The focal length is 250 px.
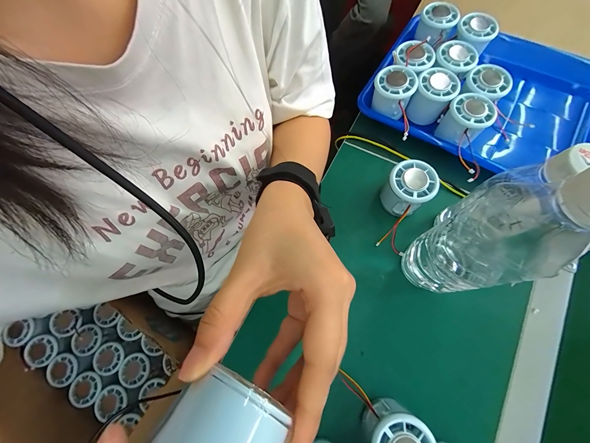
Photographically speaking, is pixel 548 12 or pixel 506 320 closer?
pixel 506 320

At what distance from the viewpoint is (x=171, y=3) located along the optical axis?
6.04 inches

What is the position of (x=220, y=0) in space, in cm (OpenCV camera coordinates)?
(-5.1, -15.1, 17.3)

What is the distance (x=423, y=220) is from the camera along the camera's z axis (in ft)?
1.17

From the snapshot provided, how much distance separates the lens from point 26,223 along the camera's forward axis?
0.479 feet

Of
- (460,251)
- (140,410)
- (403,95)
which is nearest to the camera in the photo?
(460,251)

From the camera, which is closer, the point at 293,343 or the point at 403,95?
the point at 293,343

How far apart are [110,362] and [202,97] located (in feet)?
1.77

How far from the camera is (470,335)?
31.9cm

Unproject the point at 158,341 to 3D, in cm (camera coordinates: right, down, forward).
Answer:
(-21.1, 18.6, 39.1)

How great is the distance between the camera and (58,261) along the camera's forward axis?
16.8 cm

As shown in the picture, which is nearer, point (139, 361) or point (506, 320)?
point (506, 320)

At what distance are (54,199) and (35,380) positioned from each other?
0.53m

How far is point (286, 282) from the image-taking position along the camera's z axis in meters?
0.14

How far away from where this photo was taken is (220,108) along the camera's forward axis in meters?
0.21

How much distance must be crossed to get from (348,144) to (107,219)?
32.4 centimetres

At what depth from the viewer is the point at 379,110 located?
0.38m

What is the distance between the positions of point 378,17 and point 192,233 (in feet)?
3.88

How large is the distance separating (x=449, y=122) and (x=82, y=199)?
0.41 meters

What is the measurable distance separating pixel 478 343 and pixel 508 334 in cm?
3.6

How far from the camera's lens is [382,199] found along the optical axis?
343mm

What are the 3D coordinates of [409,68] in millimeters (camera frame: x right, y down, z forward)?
(160, -214, 354)

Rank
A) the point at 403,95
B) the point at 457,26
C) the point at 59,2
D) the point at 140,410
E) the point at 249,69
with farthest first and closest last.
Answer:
the point at 140,410 > the point at 457,26 > the point at 403,95 > the point at 249,69 > the point at 59,2
